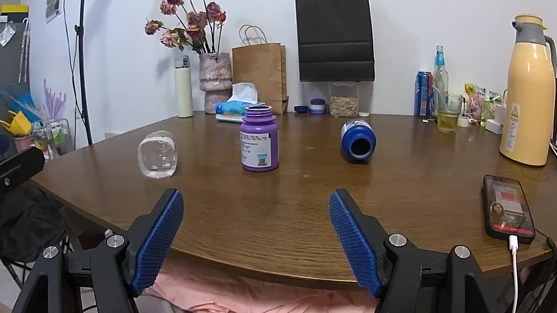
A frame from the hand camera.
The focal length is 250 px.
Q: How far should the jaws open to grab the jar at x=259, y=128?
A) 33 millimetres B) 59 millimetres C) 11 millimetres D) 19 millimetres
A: B) 59 millimetres
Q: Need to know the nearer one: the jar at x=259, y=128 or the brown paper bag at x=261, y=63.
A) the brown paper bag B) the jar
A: B) the jar
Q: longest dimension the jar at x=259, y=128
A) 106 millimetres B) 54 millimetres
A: A) 106 millimetres
